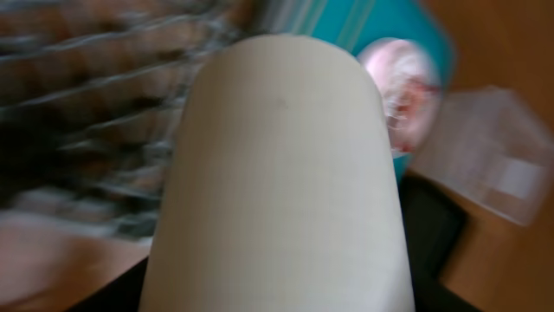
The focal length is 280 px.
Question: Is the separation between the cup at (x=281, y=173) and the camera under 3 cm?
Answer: Nope.

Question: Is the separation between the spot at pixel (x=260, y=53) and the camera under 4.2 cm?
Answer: Nope.

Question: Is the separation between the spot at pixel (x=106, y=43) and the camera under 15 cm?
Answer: Nope.

